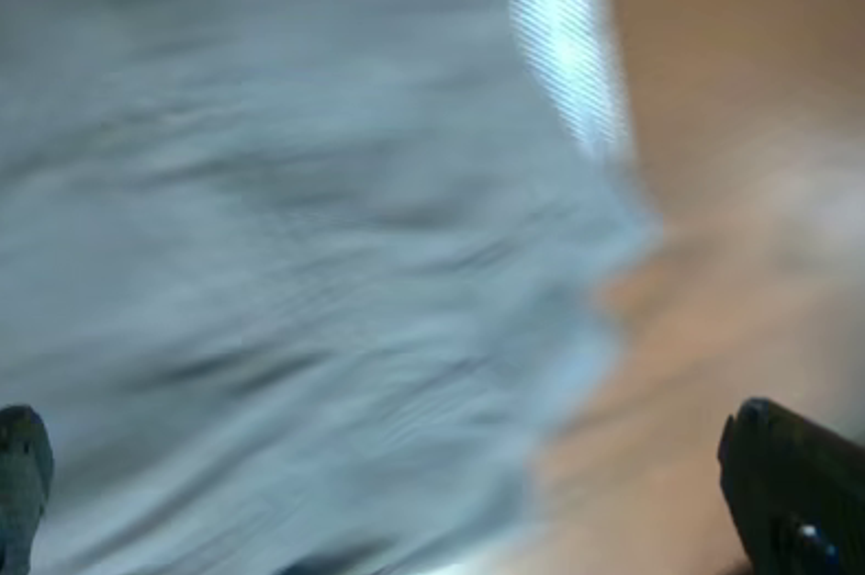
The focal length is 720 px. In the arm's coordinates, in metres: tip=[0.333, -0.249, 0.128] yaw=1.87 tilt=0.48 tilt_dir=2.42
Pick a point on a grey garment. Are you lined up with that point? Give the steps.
Grey garment: at (135, 172)
Where the gripper would land: (204, 213)
Error right in the image ≈ -0.019 m
Error up in the image ≈ 0.013 m
Image right, in the arm's axes = (cos(yaw), sin(yaw)) = (cos(1.87), sin(1.87)) = (-0.295, 0.956)
Image up, in the arm's axes = (-sin(yaw), cos(yaw)) = (-0.956, -0.295)
Move = error right × image right + error up × image up = -0.019 × (-0.295, 0.956) + 0.013 × (-0.956, -0.295) = (-0.007, -0.022) m
Target = tip + move = (0.333, -0.249) + (-0.007, -0.022) = (0.326, -0.271) m
Distance to move = √((-0.007)² + (-0.022)²) = 0.023 m
Lined up (within 0.02 m)? 0.023 ≥ 0.02, so no
